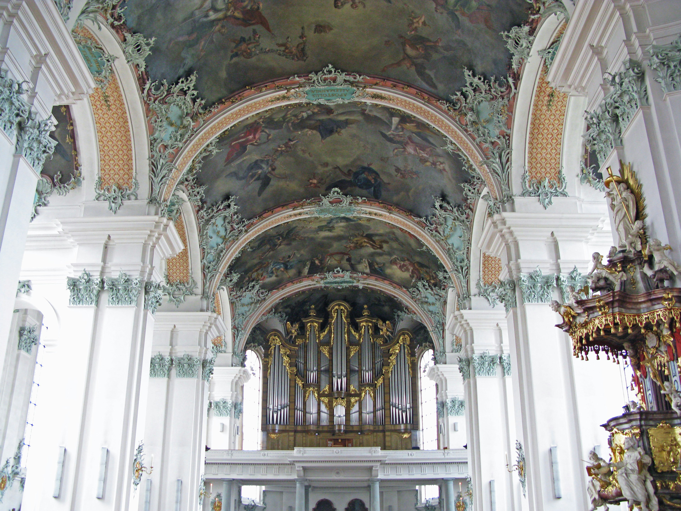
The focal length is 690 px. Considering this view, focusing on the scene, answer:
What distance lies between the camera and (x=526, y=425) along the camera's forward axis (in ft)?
37.4

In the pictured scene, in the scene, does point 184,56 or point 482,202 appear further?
point 482,202

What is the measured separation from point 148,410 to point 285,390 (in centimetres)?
1150

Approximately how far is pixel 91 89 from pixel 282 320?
68.0 ft

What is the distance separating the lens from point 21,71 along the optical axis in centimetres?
739

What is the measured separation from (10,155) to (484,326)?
13063mm

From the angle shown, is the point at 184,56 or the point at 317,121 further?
the point at 317,121

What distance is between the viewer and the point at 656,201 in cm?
666

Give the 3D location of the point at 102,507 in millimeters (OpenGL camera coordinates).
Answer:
(-3764, -3986, -10977)

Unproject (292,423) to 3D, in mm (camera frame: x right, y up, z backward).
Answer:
(-1873, -6588, -27266)

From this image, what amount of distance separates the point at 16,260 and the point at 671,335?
21.6 ft

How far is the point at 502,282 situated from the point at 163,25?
25.1 feet

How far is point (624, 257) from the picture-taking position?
22.6 ft

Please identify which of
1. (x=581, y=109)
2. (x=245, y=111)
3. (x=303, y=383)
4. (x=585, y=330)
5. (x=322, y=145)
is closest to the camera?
(x=585, y=330)

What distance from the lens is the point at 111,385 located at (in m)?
11.7

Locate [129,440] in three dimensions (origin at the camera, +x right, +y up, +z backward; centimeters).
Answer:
(-352, -308, -1156)

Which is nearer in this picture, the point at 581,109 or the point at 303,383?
the point at 581,109

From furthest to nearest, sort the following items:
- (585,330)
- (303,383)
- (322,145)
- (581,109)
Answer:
(303,383) > (322,145) > (581,109) > (585,330)

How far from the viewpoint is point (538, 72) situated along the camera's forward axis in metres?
12.2

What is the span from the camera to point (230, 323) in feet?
77.0

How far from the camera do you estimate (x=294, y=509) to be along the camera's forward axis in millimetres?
25391

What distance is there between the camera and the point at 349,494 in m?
25.3

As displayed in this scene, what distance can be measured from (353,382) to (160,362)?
40.4 feet
